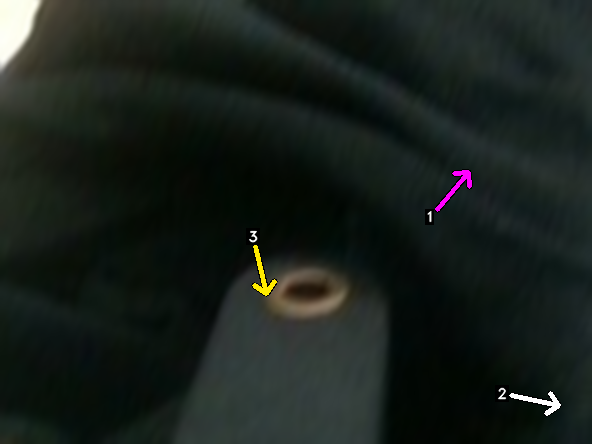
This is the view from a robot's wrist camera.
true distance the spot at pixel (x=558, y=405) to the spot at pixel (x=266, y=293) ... 0.025 m
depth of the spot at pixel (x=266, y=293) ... 0.077 m
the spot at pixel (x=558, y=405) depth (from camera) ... 0.078 m
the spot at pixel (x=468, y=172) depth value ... 0.083 m
